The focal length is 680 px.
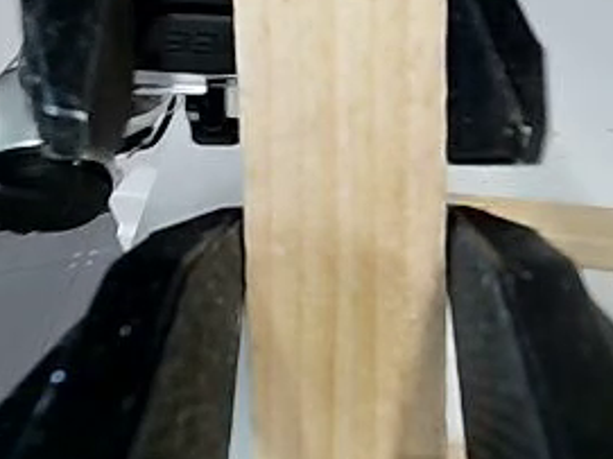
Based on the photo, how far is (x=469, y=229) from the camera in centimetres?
9.1

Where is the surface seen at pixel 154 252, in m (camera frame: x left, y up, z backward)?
(0.017, -0.002, -0.082)

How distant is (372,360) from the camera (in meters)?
0.097

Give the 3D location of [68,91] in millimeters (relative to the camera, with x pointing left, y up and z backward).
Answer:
(37, 22, -112)

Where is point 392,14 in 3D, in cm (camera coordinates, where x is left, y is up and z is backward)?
(-1.1, 2.8, -8.8)

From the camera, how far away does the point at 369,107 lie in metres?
0.090

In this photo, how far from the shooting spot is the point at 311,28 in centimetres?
8.9

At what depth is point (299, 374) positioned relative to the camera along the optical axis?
0.324 feet

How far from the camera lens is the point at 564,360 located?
0.209 feet

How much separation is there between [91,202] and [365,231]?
1.069 ft

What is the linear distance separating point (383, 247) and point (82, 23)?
0.068 m

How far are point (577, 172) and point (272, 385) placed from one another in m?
0.374

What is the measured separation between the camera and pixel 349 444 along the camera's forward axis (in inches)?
3.91

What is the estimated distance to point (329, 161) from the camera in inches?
3.66

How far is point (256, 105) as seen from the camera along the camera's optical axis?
94mm
